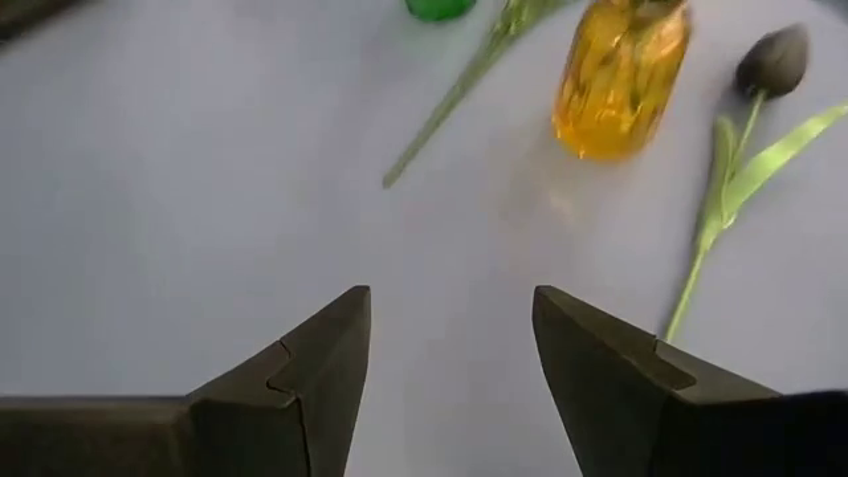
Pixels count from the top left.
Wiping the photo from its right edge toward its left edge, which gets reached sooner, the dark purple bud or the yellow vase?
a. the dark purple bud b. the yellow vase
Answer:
a.
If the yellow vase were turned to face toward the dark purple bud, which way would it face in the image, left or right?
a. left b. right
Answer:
b.
